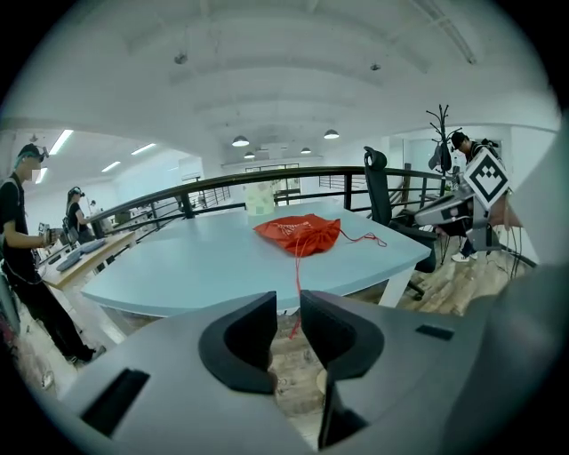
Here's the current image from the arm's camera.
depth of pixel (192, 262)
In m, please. 0.34 m.
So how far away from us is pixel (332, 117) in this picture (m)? 4.15 m.
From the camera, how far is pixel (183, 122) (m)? 2.59 m.
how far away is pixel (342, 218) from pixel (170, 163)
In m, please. 6.19 m.
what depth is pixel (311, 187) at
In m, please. 6.16 m.
